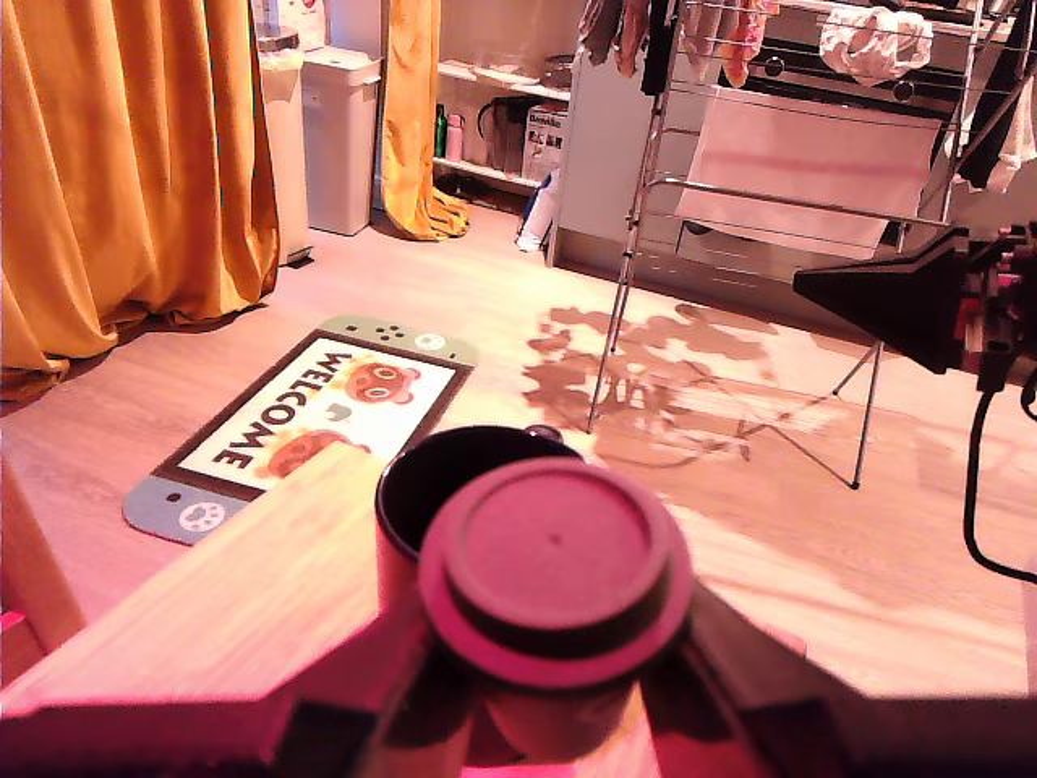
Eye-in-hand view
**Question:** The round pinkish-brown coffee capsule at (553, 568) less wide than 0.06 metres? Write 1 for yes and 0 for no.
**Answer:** 1

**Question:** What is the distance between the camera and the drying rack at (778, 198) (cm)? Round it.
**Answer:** About 156 centimetres.

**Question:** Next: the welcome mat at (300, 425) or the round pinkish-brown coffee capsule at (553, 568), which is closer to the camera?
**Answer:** The round pinkish-brown coffee capsule.

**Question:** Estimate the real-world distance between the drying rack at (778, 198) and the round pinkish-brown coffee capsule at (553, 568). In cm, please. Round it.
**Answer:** About 163 centimetres.

